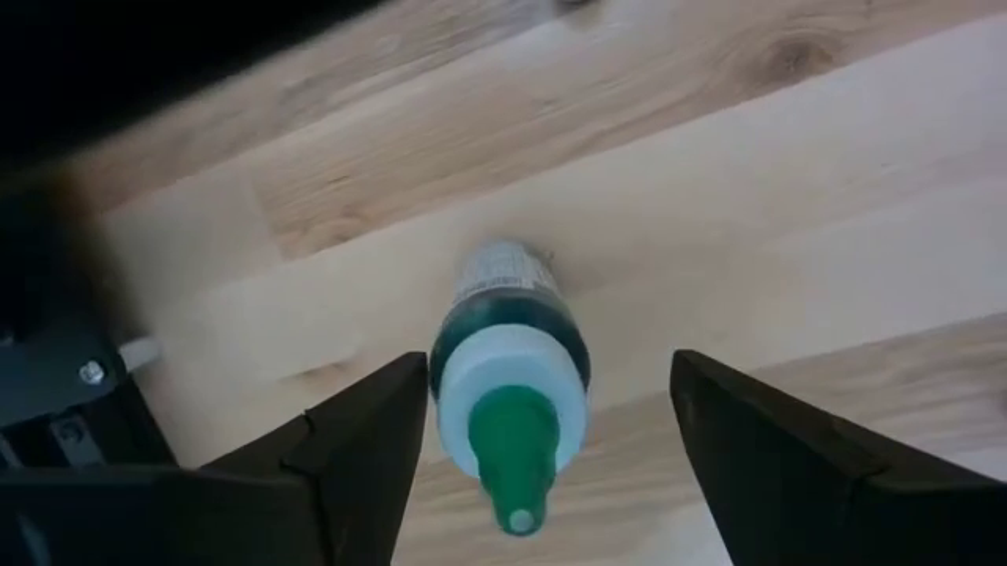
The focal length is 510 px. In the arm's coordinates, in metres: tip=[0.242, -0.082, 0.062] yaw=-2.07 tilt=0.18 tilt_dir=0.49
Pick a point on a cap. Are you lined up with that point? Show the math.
Cap: pixel (512, 422)
Spot straight below the gripper: (554, 376)
Gap right in the image ≈ -0.006 m
Gap up in the image ≈ -0.001 m
Image right, in the arm's axes = (cos(yaw), sin(yaw)) = (cos(-2.07), sin(-2.07)) = (-0.479, -0.878)
Image up, in the arm's axes = (-sin(yaw), cos(yaw)) = (0.878, -0.479)
Move = gap right × image right + gap up × image up = -0.006 × (-0.479, -0.878) + (-0.001) × (0.878, -0.479) = (0.002, 0.006) m
Target = tip + move = (0.242, -0.082) + (0.002, 0.006) = (0.244, -0.076) m
Distance to move = √(0.002² + 0.006²) = 0.006 m
Lined up (within 0.02 m)? 0.006 < 0.02, so yes
